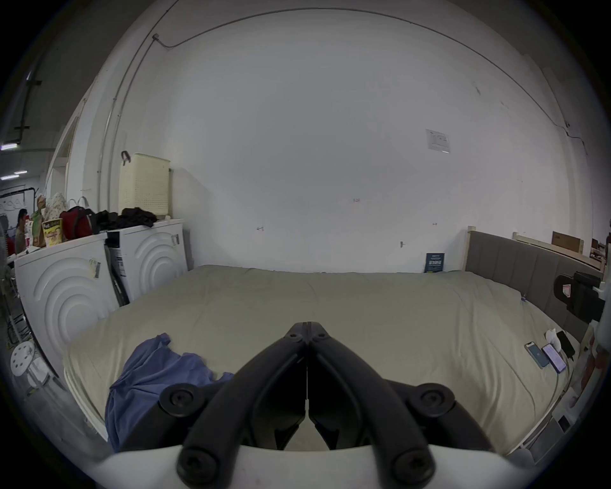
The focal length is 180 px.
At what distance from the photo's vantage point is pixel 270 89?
3.335 feet

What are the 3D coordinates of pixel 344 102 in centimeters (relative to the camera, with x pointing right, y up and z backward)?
(27.1, 100.9, -100.0)

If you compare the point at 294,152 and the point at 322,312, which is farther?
the point at 294,152

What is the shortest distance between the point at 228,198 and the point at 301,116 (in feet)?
2.562

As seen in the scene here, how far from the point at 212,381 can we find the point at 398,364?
479mm

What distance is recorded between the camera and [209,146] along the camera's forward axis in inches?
44.90

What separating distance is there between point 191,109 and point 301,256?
162.1 cm

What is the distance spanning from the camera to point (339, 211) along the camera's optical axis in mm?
1154

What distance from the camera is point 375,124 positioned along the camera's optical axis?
1014 mm

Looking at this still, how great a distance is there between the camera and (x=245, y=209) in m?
1.208

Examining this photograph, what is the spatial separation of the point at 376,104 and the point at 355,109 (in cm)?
17.6

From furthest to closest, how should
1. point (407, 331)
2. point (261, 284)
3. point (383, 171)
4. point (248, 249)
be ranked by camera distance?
point (248, 249), point (383, 171), point (261, 284), point (407, 331)

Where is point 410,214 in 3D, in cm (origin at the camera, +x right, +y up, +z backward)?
(72.5, 21.4, -111.0)

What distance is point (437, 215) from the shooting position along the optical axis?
3.564ft

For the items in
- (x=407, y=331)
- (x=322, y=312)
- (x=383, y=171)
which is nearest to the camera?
(x=407, y=331)

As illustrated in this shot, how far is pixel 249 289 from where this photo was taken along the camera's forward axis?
0.850 m

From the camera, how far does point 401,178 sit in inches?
42.21

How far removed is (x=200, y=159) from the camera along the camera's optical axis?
116.4 centimetres

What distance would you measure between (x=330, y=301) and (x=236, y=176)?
3.392 feet

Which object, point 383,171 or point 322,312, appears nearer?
point 322,312

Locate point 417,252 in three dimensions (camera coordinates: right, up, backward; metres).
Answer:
(0.808, -0.054, -1.151)

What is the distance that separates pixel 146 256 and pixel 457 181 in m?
2.187

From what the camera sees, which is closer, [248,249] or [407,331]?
[407,331]
